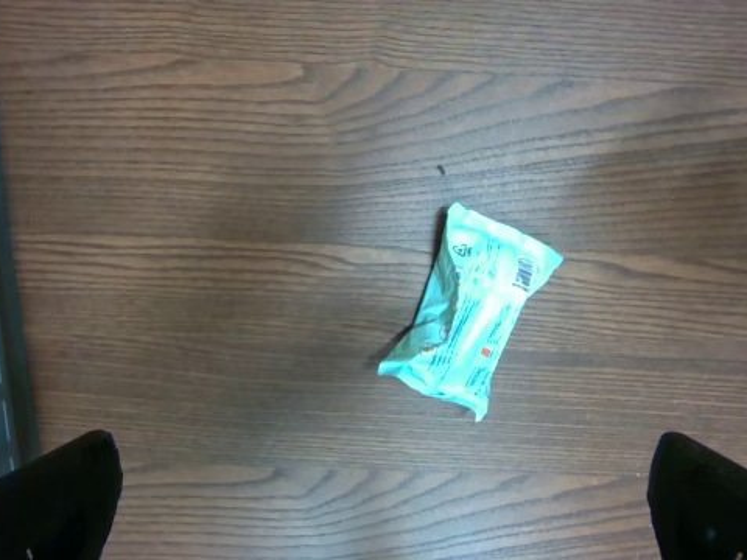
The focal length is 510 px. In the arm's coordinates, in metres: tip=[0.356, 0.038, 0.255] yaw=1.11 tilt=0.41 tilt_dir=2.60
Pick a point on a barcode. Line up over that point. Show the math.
Barcode: pixel (525, 265)
Where the gripper would land: (363, 310)
Offset right in the picture ≈ 0.105 m
Offset up in the picture ≈ 0.033 m
Picture right, in the arm's axes = (cos(yaw), sin(yaw)) = (cos(1.11), sin(1.11)) = (0.445, 0.896)
Picture up, in the arm's axes = (-sin(yaw), cos(yaw)) = (-0.896, 0.445)
Move = offset right × picture right + offset up × picture up = 0.105 × (0.445, 0.896) + 0.033 × (-0.896, 0.445) = (0.017, 0.109) m
New position = tip + move = (0.356, 0.038) + (0.017, 0.109) = (0.373, 0.147) m
Distance to move = √(0.017² + 0.109²) = 0.110 m
Already lined up (within 0.02 m)? 0.110 ≥ 0.02, so no
